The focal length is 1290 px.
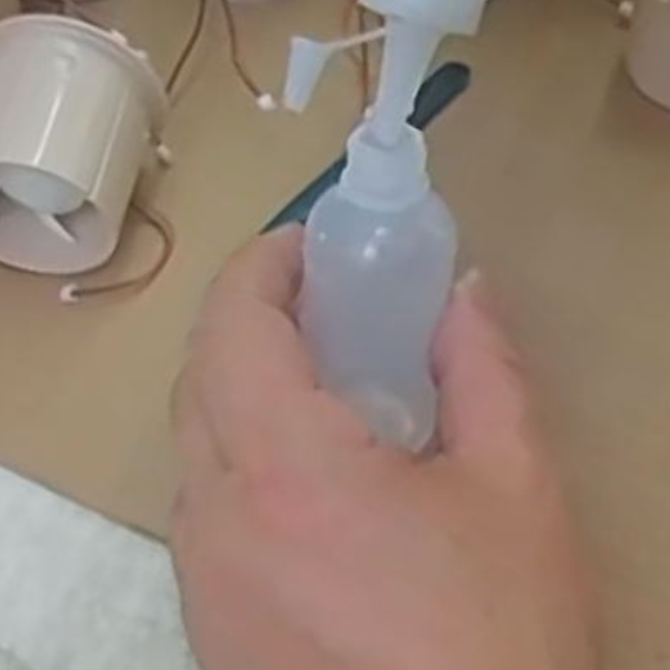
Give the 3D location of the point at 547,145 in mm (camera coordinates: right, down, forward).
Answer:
(66, -58, 402)

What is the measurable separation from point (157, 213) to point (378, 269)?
12.2cm

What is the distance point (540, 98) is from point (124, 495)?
18.6cm

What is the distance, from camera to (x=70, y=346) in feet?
1.18

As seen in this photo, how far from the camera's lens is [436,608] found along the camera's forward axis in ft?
0.79

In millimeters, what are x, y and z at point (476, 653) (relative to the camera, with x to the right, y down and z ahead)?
(27, 60, 238)

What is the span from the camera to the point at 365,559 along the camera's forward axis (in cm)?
24.2

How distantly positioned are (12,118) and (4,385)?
0.07m

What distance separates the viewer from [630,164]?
1.305ft

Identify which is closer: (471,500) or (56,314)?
(471,500)

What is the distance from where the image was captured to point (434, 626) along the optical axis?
23.9 cm

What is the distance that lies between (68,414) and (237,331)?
0.10 m

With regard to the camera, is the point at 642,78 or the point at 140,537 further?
the point at 642,78

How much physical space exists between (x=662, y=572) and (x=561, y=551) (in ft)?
0.25

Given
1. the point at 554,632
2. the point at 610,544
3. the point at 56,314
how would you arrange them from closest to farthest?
the point at 554,632 → the point at 610,544 → the point at 56,314

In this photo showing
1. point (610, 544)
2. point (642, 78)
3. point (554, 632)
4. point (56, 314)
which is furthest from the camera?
point (642, 78)

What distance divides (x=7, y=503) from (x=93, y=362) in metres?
0.05

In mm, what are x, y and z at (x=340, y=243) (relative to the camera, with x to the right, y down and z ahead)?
(1, -20, 288)

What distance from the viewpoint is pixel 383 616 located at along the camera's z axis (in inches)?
9.48

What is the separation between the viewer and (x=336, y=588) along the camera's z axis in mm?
243

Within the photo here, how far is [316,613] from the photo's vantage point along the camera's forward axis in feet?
0.80

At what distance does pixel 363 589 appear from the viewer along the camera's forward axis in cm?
24.2
